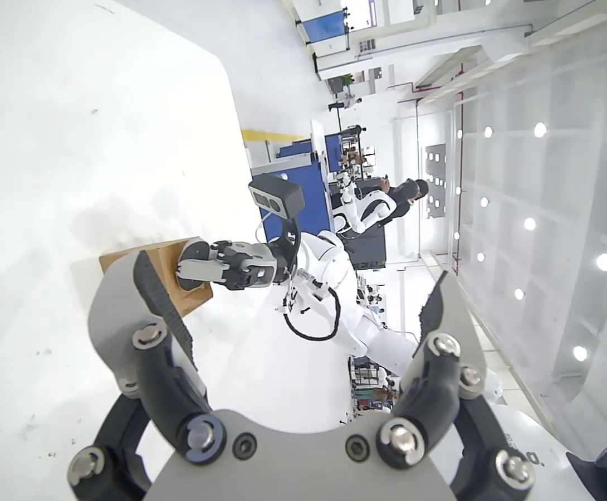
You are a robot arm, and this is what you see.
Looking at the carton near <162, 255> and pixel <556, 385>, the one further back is pixel <556, 385>.
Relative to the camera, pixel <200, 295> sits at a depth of 13.2 inches.
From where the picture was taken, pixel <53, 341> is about 8.8 inches away.
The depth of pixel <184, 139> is 18.0 inches.
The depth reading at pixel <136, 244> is 13.1 inches.
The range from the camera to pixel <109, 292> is 3.1 inches.
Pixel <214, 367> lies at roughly 18.3 inches from the camera.
